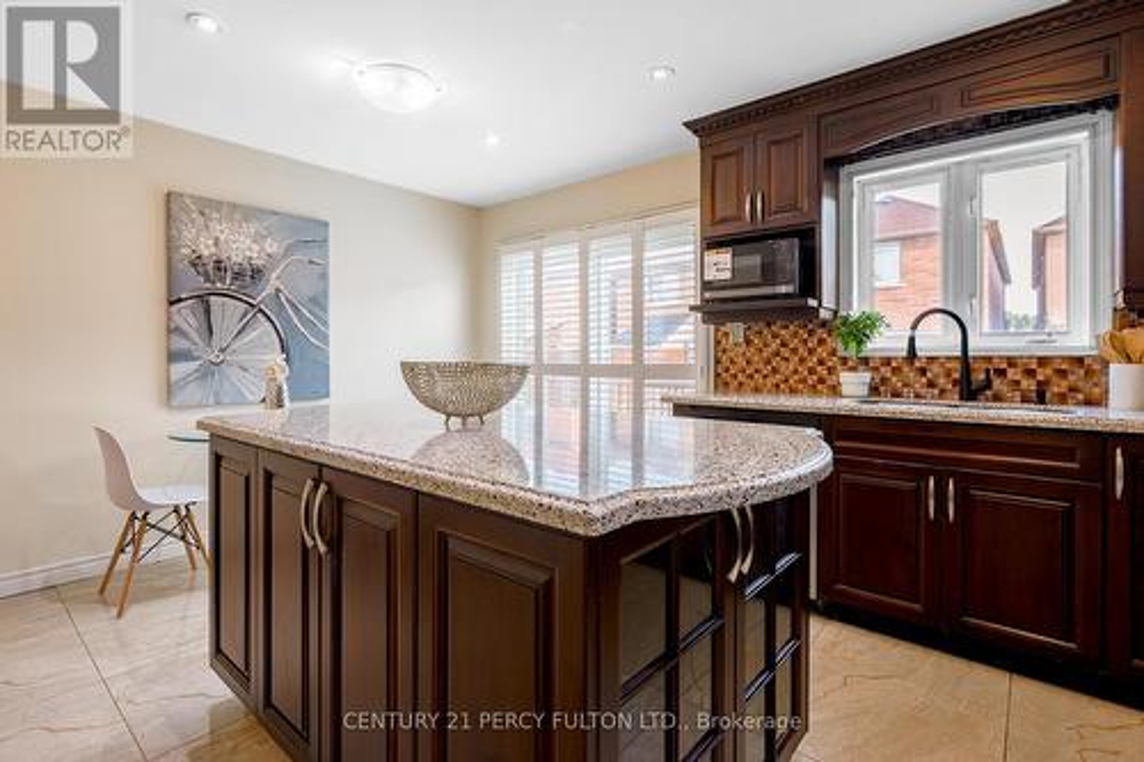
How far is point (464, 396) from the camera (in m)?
1.62
